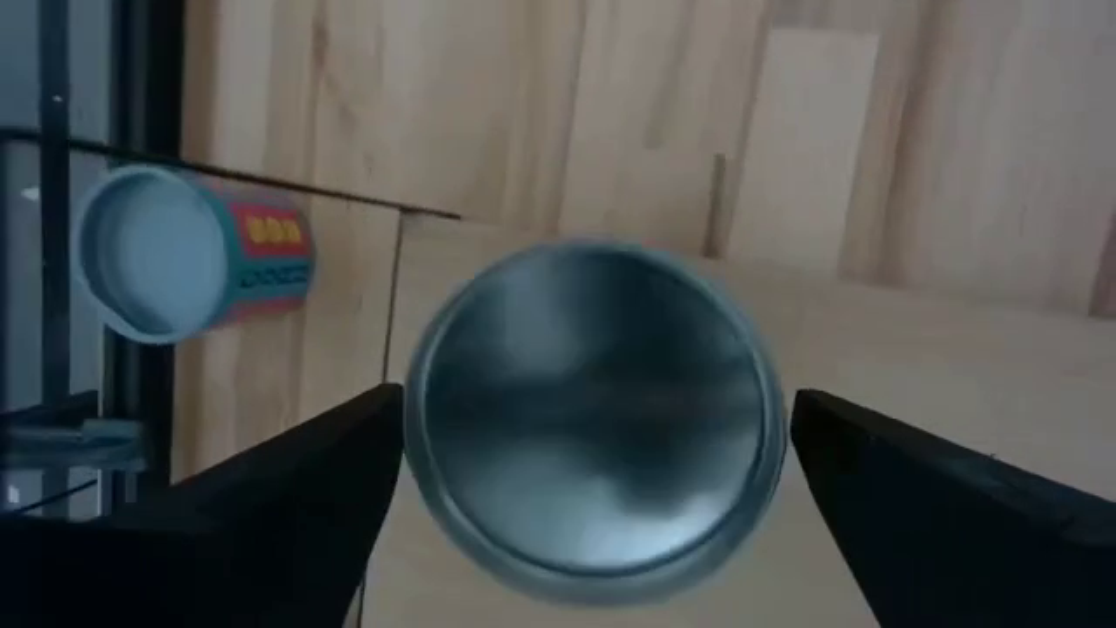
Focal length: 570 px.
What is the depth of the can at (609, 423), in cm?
9.8
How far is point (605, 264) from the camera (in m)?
0.09
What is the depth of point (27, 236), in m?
0.26
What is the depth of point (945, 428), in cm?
18.4
